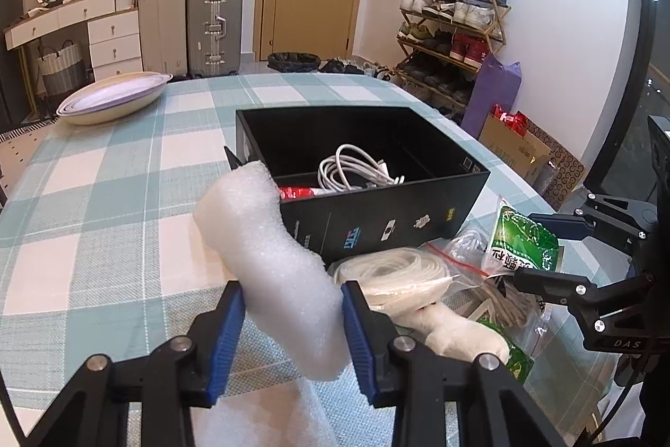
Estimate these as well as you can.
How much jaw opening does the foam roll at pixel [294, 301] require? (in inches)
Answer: That'd be about 1.3 inches.
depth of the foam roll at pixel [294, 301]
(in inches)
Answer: Somewhere near 3.9 inches.
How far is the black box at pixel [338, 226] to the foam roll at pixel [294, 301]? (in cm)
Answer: That's roughly 7.6 centimeters.
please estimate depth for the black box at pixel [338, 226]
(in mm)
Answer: 167 millimeters or so.
